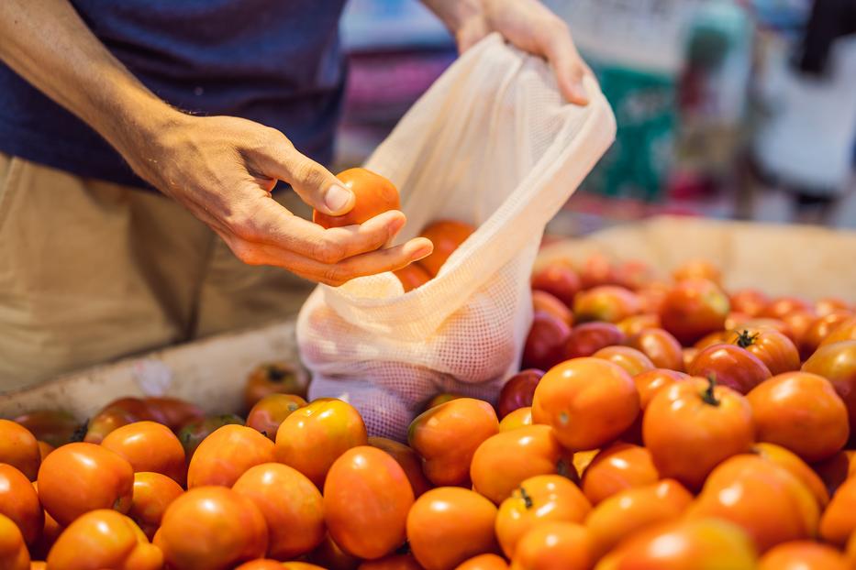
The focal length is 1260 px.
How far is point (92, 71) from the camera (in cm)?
83.4
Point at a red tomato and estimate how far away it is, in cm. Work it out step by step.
Position in the image: (695, 429)
Edge pixels: (650, 451), (748, 403)
Span in pixels = sqrt((748 - 650)^2 + (451 - 403)^2) = 109 px
True span: about 5.7 cm
Depth = focal length * true span / span in pixels = 1260 * 5.7 / 109 = 65.9 cm
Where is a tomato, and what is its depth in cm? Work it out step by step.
Position in the image: (759, 500)
Edge pixels: (705, 483), (817, 520)
Span in pixels = sqrt((817 - 705)^2 + (520 - 483)^2) = 118 px
True span: about 5.9 cm
Depth = focal length * true span / span in pixels = 1260 * 5.9 / 118 = 63.0 cm
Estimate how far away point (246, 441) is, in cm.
76.0
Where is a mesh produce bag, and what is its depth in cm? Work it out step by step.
Position in the image: (484, 281)
Edge pixels: (366, 422), (545, 64)
Span in pixels = sqrt((545 - 366)^2 + (422 - 64)^2) = 400 px
True span: about 27.1 cm
Depth = focal length * true span / span in pixels = 1260 * 27.1 / 400 = 85.4 cm
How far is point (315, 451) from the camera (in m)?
0.747
